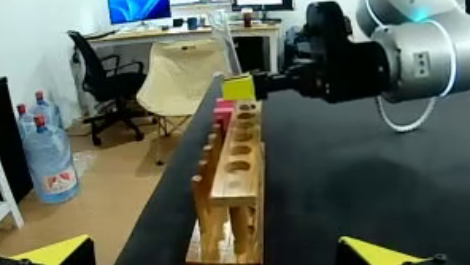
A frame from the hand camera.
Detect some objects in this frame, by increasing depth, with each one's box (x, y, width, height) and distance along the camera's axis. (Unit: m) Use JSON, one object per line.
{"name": "large blue water bottle", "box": [19, 114, 60, 89], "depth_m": 1.606}
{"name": "beige chair", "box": [137, 40, 92, 125], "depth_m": 2.109}
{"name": "black office chair", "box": [67, 30, 81, 116], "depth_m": 2.241}
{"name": "white desk", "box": [89, 22, 192, 51], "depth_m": 2.375}

